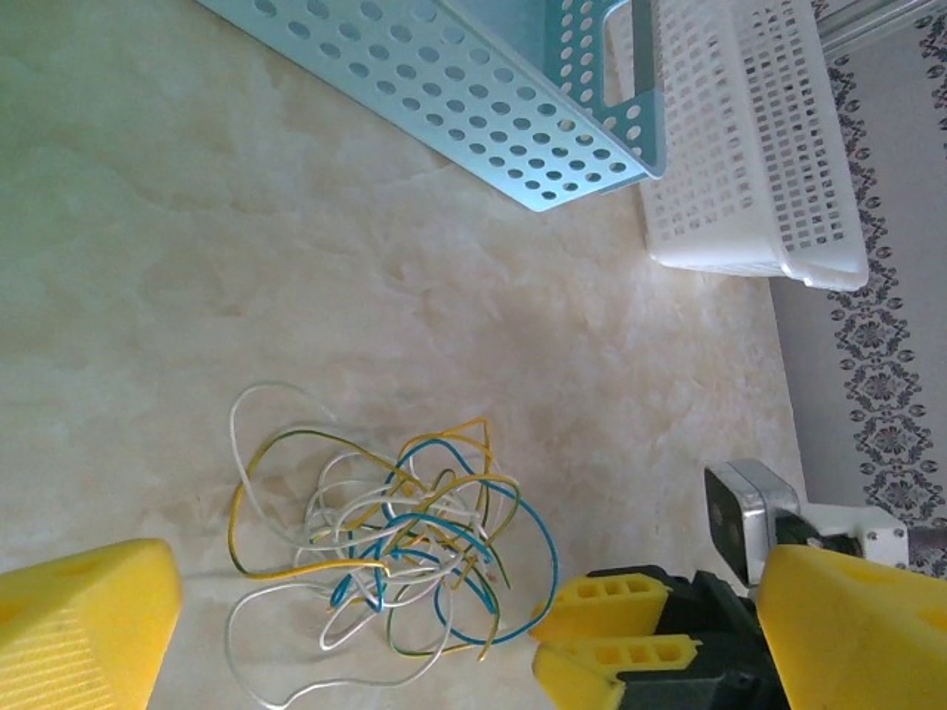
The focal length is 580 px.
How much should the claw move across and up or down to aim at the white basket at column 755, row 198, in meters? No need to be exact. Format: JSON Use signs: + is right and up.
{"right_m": 0.19, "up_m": 0.00}

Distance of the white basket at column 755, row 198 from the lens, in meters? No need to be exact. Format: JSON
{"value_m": 0.37}

